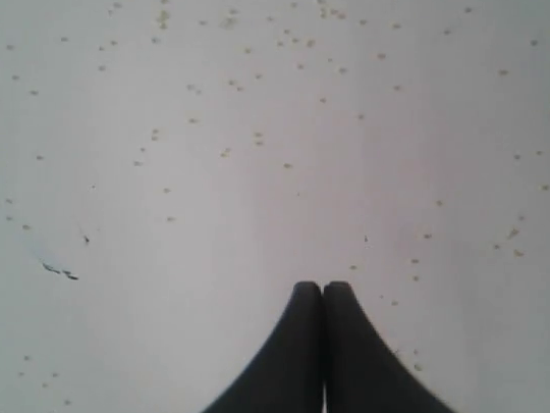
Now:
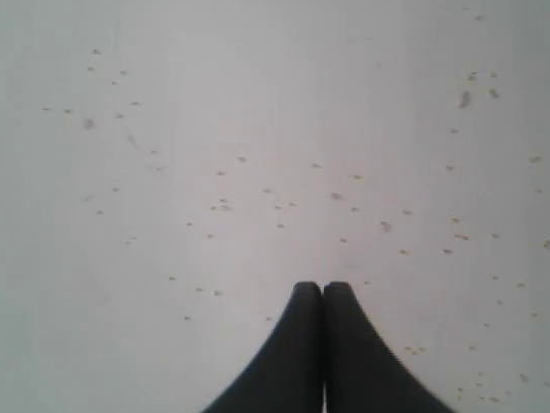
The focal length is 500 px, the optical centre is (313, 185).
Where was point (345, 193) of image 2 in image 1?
out of view
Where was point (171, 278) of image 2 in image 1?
out of view
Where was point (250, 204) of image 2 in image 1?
out of view
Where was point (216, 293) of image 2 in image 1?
out of view
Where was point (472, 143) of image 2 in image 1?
out of view
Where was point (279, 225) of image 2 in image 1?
out of view
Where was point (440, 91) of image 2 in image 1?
hidden
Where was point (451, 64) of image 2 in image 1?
hidden
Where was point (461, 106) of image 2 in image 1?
hidden
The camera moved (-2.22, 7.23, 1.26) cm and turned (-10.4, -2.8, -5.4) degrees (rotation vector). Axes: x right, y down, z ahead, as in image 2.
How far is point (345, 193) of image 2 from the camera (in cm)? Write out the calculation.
Same point in image 1: out of view, so can't triangulate
Depth by eye ≈ 20.5 cm
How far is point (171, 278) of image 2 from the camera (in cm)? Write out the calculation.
Same point in image 1: out of view, so can't triangulate
Depth by eye ≈ 22.7 cm
